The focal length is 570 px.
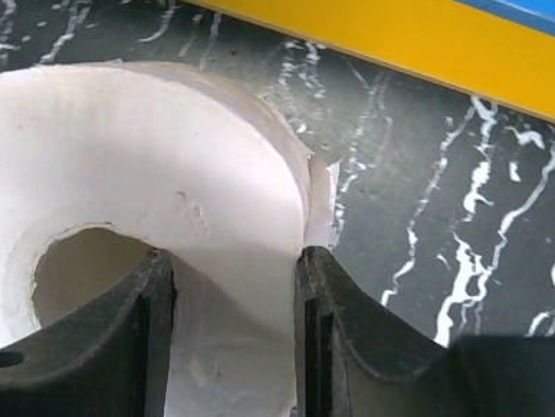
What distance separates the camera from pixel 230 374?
14.2 cm

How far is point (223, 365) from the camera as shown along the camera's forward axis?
141 mm

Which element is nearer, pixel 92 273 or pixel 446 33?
pixel 92 273

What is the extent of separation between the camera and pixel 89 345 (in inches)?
3.17

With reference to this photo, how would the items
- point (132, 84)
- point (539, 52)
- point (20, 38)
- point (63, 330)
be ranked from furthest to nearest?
point (539, 52), point (20, 38), point (132, 84), point (63, 330)

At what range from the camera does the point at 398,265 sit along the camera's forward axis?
0.316m

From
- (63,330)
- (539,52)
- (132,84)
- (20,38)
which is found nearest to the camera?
(63,330)

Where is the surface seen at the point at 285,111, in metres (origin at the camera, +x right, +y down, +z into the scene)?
(0.004, -0.051, 0.296)

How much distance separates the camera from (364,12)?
28.3cm

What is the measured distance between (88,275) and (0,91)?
0.161ft

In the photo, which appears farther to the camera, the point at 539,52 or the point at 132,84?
the point at 539,52

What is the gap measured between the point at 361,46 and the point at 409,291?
136mm

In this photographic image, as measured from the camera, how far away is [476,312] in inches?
12.83

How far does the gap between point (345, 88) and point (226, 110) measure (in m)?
0.185

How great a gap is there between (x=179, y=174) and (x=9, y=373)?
0.220ft

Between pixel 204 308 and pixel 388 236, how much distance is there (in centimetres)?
19.4

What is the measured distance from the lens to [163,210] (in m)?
0.129

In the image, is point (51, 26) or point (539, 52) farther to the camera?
point (539, 52)

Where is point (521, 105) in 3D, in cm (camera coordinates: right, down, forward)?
(13.0, -5.5, 30.0)

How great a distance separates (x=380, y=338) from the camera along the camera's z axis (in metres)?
0.083

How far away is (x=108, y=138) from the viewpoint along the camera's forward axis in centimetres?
12.4

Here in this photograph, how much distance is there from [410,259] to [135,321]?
0.788 feet

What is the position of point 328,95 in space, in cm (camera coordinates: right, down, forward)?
(2.7, -6.0, 29.8)
